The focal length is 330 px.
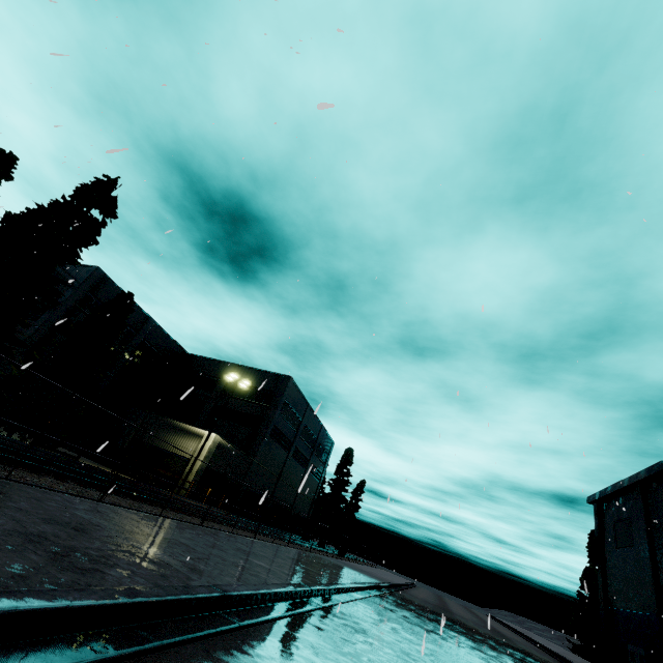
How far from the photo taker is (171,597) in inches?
156

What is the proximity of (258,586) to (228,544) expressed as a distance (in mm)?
5109

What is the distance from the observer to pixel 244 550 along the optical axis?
35.3ft

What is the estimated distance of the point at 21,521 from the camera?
4543 millimetres

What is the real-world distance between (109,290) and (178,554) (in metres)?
35.3

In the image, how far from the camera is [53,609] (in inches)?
106

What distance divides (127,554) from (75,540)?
2.53ft

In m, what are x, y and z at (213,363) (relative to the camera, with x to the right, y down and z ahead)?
(-15.38, 4.13, 43.38)

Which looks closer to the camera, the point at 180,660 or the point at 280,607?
the point at 180,660

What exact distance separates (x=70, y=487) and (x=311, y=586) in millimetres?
7044

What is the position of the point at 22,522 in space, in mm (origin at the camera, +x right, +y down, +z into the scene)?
(-4212, 2604, 4516)

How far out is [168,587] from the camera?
421 cm

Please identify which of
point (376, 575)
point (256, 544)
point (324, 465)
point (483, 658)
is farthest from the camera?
point (324, 465)

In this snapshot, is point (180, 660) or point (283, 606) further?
point (283, 606)

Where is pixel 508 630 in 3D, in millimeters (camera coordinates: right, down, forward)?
(17966, 30400, 33719)

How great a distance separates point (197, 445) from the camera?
1102 inches

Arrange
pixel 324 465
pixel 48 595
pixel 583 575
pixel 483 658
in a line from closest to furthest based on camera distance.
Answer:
pixel 48 595
pixel 483 658
pixel 583 575
pixel 324 465

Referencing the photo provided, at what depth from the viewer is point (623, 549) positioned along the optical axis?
33.3 meters

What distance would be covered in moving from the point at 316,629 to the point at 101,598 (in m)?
4.85

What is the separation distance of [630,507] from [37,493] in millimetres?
46906

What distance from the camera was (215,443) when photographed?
92.8 feet

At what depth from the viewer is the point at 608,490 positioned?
35906mm

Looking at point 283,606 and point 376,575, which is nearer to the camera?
point 283,606
